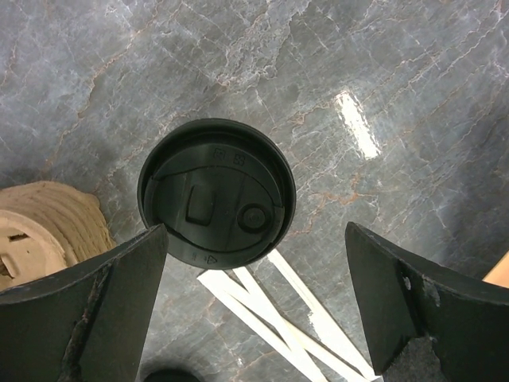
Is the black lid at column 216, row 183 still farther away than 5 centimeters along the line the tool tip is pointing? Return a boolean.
false
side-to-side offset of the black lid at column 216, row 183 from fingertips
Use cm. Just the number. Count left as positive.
2
